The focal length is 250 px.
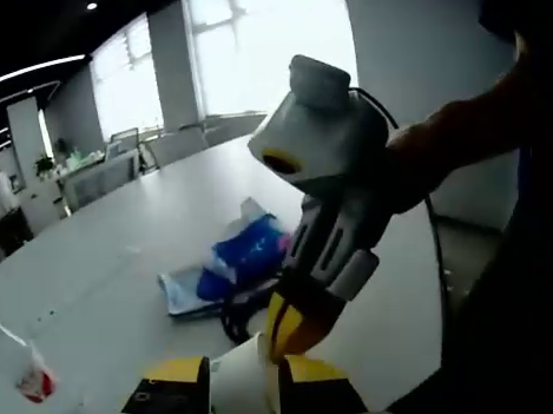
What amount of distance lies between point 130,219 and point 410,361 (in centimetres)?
77.3

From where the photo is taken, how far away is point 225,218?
23.11 inches

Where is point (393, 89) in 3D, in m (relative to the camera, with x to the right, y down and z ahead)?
(0.932, -0.960, 1.684)

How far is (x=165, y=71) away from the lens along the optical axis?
262.3 cm

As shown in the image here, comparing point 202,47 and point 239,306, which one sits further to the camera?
point 202,47

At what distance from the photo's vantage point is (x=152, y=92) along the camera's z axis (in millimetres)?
2934

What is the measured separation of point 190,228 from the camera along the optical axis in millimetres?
570

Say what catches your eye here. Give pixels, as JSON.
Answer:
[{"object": "pillar", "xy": [22, 135]}]

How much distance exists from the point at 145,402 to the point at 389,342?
29.1 centimetres

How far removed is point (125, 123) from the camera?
3362mm

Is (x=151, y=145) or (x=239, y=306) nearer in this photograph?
(x=239, y=306)

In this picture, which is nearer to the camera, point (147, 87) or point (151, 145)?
point (151, 145)

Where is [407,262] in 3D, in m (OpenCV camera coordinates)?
(0.228, 0.088, 0.384)

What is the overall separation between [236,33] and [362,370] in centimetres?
279.4

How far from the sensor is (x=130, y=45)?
267.4cm

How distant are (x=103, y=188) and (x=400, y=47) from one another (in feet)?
7.089

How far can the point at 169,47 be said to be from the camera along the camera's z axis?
2425 millimetres

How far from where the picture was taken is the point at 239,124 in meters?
2.624
